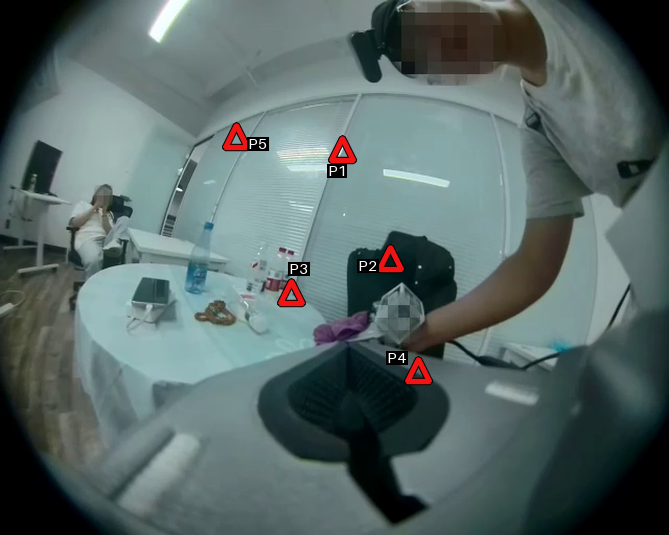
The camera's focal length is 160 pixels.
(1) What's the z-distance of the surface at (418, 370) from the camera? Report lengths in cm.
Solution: 5.1cm
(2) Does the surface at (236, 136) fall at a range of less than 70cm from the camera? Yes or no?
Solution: No
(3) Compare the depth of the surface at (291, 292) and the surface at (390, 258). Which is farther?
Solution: The surface at (291, 292)
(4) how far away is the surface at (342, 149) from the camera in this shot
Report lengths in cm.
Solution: 95.4cm
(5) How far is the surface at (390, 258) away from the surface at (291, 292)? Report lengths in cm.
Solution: 61.0cm
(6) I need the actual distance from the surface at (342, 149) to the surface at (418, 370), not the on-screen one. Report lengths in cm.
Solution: 124.2cm
